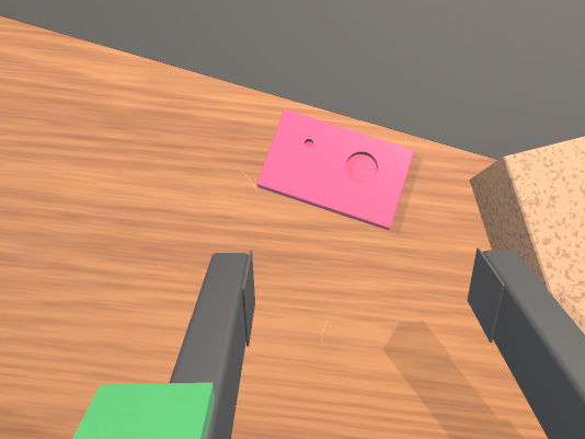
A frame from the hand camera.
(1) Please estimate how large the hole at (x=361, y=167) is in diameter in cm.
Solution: 1.7
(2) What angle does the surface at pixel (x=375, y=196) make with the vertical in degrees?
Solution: 90
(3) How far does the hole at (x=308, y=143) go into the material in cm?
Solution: 0.5
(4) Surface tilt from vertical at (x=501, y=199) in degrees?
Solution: 0
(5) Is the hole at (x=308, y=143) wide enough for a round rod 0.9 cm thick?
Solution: No
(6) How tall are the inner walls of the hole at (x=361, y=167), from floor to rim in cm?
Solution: 0.6
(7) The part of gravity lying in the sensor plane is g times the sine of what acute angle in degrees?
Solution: 8
